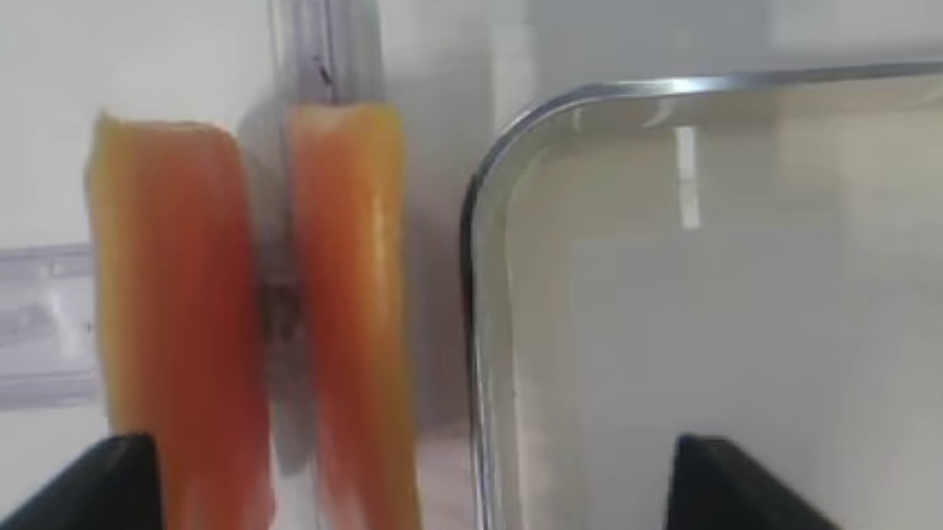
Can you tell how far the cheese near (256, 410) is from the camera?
211 millimeters
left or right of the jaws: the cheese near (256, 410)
left
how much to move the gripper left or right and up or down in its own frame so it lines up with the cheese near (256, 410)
left 30 millimeters, down 40 millimeters
